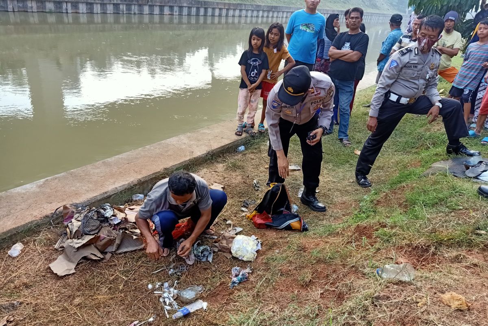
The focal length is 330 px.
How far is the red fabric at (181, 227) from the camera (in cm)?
283.2
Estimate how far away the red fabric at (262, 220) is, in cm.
312.5
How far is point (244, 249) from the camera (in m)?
2.697
